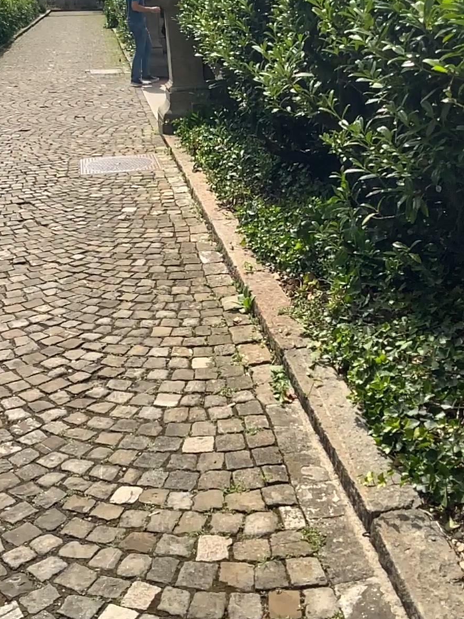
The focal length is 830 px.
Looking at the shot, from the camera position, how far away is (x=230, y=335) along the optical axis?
362cm

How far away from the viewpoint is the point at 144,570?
2217 millimetres

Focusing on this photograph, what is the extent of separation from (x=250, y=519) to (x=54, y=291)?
2147 millimetres

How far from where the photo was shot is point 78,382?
128 inches

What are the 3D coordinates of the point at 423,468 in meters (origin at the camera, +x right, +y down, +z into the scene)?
(0.54, 0.45, 2.40)

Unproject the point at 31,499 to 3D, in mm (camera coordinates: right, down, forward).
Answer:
(-595, 560, 2521)

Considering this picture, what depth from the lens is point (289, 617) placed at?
6.68 feet

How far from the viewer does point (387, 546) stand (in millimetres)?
2170

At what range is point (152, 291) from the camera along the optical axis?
4.17 meters

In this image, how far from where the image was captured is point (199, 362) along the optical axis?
338cm

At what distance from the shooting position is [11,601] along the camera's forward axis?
2.11m

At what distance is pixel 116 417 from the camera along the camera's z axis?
2.99m

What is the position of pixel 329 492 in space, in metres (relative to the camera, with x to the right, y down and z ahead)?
(0.28, 0.53, 2.48)
